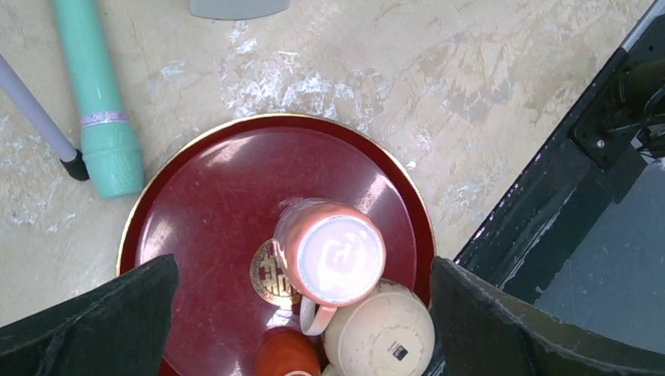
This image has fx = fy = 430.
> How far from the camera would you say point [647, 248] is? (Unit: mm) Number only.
536
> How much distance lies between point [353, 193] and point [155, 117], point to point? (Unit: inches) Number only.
7.9
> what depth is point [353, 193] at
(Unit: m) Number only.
0.439
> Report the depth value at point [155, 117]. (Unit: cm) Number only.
39.1
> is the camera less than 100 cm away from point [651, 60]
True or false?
true
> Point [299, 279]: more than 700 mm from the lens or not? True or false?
false
